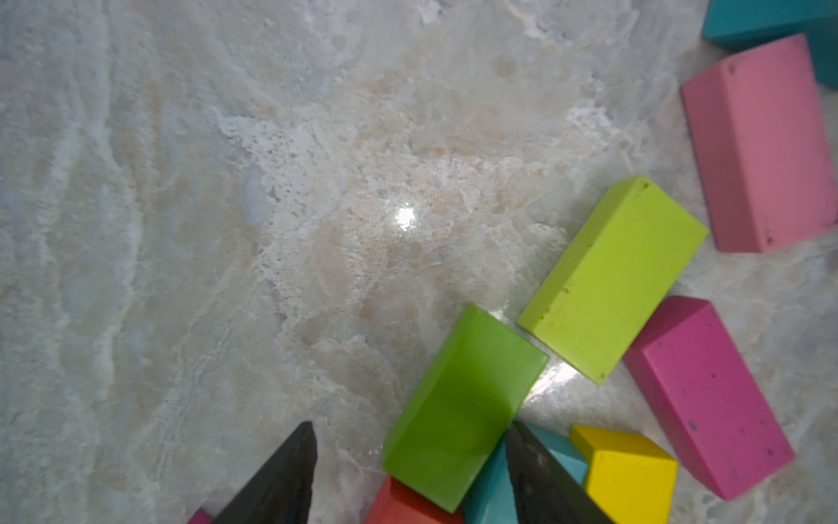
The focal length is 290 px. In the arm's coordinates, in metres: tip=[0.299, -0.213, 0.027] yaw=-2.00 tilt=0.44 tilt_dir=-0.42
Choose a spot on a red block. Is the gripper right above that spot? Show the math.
Red block: at (404, 503)
Going straight down, the gripper lands at: (412, 426)
Error right in the image ~ -0.004 m
Error up in the image ~ -0.026 m
Image right, in the arm's axes = (cos(yaw), sin(yaw)) = (cos(-2.00), sin(-2.00)) = (-0.416, -0.909)
Image up, in the arm's axes = (-sin(yaw), cos(yaw)) = (0.909, -0.416)
Move = error right * image right + error up * image up = -0.004 * (-0.416, -0.909) + (-0.026) * (0.909, -0.416) = (-0.022, 0.014) m
Goal = tip + move = (0.299, -0.213) + (-0.022, 0.014) = (0.277, -0.199) m
Length of the move = sqrt((-0.022)**2 + 0.014**2) = 0.026 m
Lined up (within 0.02 m)? 0.026 >= 0.02, so no
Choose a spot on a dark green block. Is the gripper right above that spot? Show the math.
Dark green block: at (462, 408)
Going straight down, the gripper lands at: (412, 426)
Error right in the image ~ 0.016 m
Error up in the image ~ 0.005 m
Image right, in the arm's axes = (cos(yaw), sin(yaw)) = (cos(-2.00), sin(-2.00)) = (-0.416, -0.909)
Image up, in the arm's axes = (-sin(yaw), cos(yaw)) = (0.909, -0.416)
Move = error right * image right + error up * image up = 0.016 * (-0.416, -0.909) + 0.005 * (0.909, -0.416) = (-0.002, -0.017) m
Goal = tip + move = (0.299, -0.213) + (-0.002, -0.017) = (0.297, -0.230) m
Length of the move = sqrt((-0.002)**2 + (-0.017)**2) = 0.017 m
Lined up (within 0.02 m)? 0.017 < 0.02, so yes
